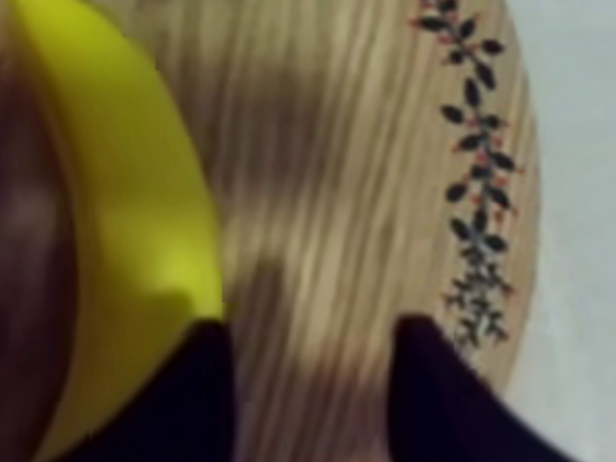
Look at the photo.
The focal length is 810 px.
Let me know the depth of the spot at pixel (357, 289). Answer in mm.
208
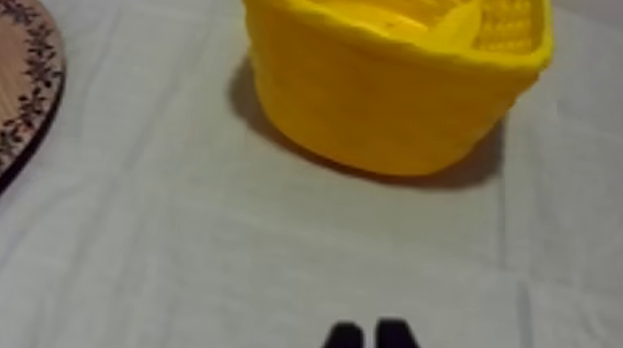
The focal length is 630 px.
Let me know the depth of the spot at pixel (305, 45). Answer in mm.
323
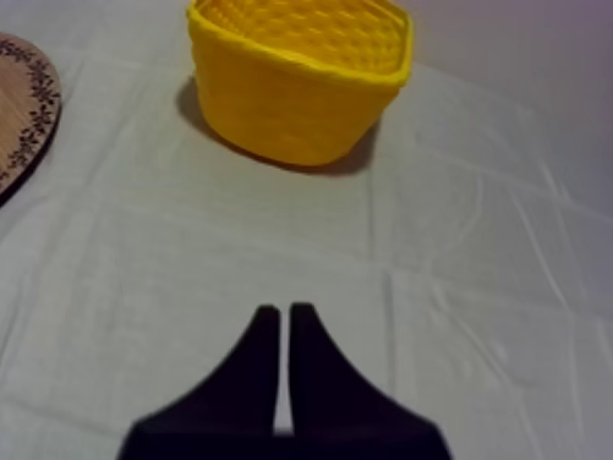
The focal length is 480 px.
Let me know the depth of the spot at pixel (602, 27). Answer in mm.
538
